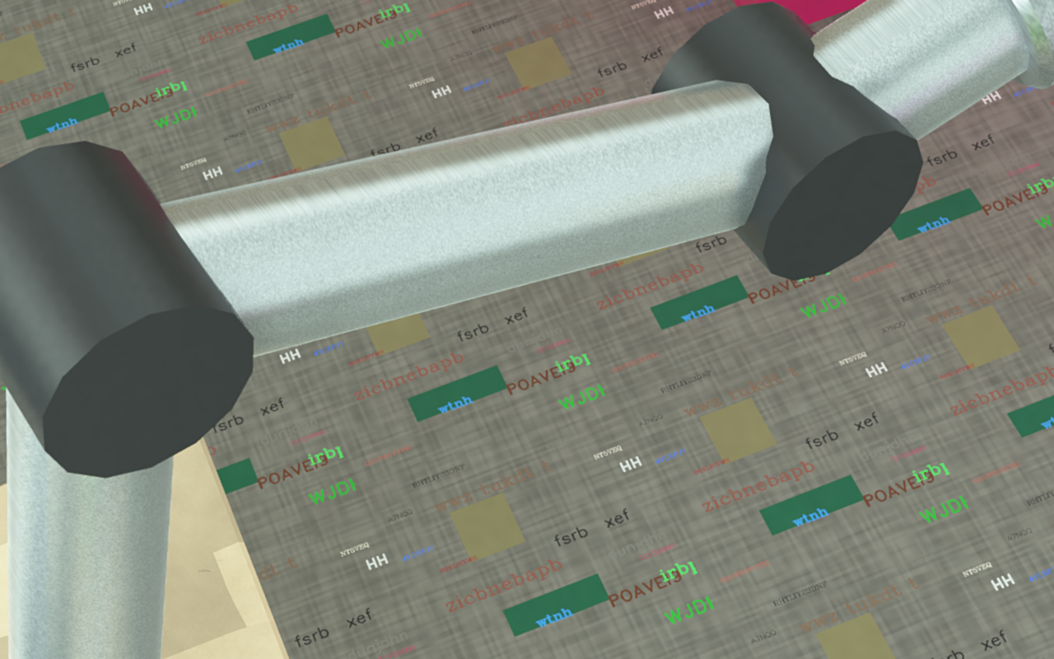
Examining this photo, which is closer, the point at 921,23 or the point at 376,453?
the point at 921,23

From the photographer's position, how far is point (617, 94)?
2111 millimetres

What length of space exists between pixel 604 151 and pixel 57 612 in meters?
0.185

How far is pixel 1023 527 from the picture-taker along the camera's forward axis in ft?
6.040

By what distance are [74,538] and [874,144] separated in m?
0.239

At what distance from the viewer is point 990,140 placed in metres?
2.050

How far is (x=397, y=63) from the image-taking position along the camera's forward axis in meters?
2.152

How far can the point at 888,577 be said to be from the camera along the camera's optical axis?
182.7cm

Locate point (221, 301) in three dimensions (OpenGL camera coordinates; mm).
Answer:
(-70, 7, -584)

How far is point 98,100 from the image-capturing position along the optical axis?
215.5cm

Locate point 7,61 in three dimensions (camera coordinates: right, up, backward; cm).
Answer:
(-44.6, 23.0, -219.1)

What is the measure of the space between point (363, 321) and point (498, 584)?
1.231m

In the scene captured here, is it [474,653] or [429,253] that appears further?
[474,653]

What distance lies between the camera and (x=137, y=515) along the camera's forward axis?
63.4cm

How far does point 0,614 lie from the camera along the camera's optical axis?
40.76 inches

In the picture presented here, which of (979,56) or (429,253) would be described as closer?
(429,253)

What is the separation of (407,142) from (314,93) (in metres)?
0.099

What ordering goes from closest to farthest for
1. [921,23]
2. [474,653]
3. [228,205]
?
[228,205]
[921,23]
[474,653]

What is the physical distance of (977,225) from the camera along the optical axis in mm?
2002

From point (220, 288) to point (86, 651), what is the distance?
12.4 centimetres

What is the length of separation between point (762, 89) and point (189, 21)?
5.092ft

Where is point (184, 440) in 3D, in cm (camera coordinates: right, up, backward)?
(-8.2, -2.6, -60.7)

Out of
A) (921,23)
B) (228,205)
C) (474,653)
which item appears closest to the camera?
(228,205)
